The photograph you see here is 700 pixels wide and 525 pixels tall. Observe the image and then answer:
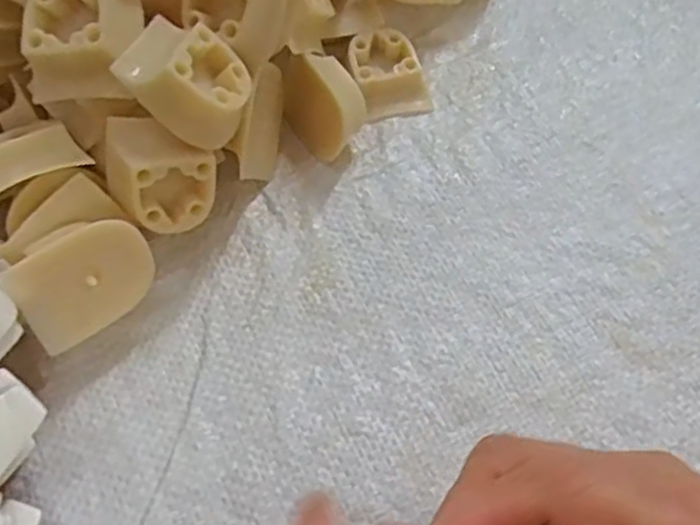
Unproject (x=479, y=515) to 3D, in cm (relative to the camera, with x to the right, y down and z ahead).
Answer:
(3.1, 6.1, 17.7)

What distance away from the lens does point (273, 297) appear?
0.292m

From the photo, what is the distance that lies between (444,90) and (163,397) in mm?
187

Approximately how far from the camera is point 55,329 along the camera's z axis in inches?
9.92

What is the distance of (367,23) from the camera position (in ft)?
1.121

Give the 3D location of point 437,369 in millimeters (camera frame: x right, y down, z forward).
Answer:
(33, 41, 279)

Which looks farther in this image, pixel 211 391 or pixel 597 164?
pixel 597 164

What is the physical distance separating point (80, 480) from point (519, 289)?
180 millimetres

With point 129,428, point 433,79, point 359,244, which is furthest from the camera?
point 433,79

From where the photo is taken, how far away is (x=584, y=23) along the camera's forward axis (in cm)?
36.4

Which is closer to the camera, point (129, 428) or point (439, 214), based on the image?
point (129, 428)

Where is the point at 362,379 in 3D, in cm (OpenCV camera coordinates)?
(0.5, 4.4, 27.8)

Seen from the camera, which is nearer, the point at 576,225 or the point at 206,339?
the point at 206,339

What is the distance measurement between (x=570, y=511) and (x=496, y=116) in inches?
8.28

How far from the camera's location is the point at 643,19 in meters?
0.366

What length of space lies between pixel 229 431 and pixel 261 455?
15 millimetres

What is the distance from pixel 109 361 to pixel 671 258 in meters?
0.229

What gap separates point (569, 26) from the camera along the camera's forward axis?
0.364 meters

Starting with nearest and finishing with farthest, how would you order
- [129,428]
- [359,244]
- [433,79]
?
1. [129,428]
2. [359,244]
3. [433,79]

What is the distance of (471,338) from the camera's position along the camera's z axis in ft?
0.938

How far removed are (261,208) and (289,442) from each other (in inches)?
3.95

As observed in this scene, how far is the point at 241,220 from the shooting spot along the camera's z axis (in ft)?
1.007

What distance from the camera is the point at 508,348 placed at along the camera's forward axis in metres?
0.284
